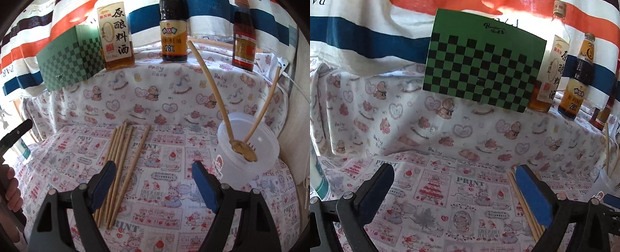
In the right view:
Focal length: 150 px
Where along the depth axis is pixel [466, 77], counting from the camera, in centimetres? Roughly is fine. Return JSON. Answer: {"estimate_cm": 20}
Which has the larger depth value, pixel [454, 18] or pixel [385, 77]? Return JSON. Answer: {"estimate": "pixel [385, 77]"}
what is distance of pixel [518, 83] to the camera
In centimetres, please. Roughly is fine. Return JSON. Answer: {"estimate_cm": 21}
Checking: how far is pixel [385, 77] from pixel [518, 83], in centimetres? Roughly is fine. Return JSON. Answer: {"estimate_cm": 24}
